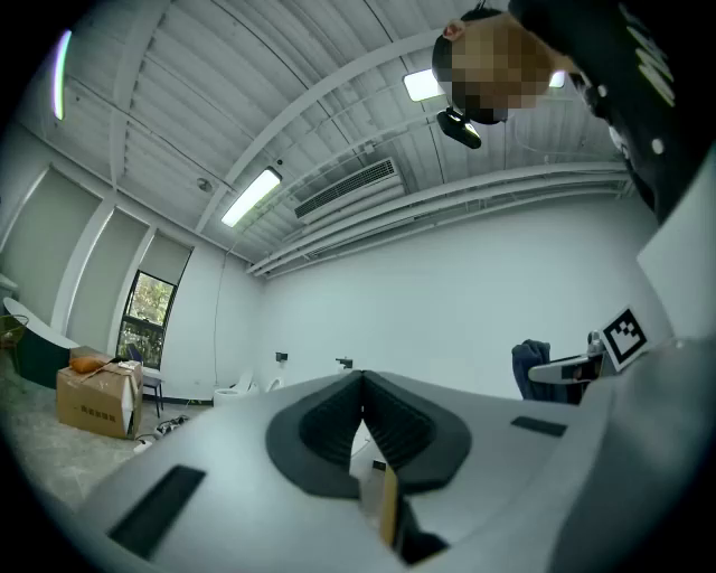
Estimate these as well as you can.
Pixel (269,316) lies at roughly 2.8m from the camera.
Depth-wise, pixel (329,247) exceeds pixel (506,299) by 1.2m.
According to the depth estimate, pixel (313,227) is 2.0m from the camera.
